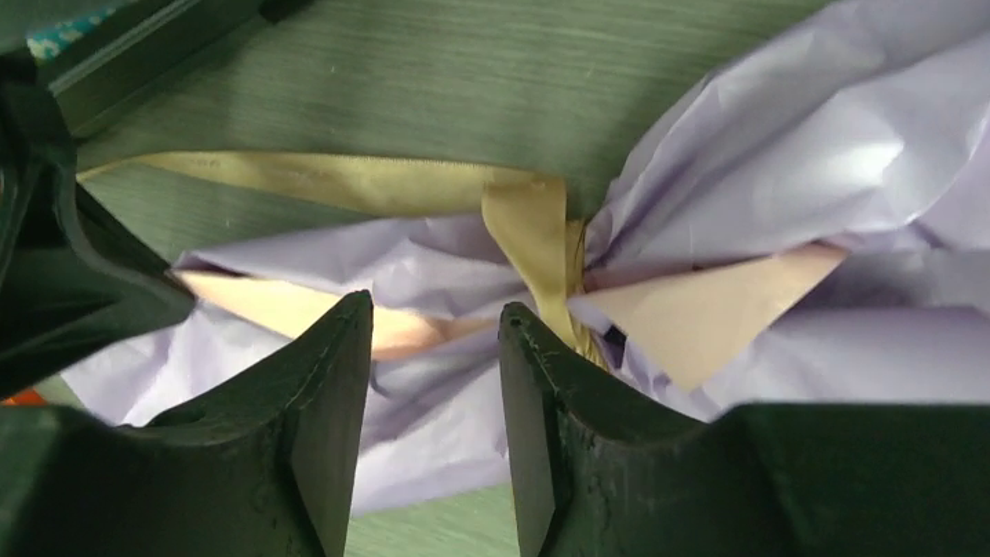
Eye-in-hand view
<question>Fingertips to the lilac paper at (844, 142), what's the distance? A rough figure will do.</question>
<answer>11 centimetres</answer>
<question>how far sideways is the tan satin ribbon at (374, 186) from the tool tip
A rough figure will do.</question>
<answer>Left by 3 centimetres</answer>
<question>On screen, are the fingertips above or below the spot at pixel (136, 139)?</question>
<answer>Below</answer>
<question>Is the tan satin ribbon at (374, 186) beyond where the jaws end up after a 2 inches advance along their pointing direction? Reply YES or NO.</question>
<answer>YES</answer>
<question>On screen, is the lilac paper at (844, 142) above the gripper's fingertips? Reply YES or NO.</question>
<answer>YES</answer>
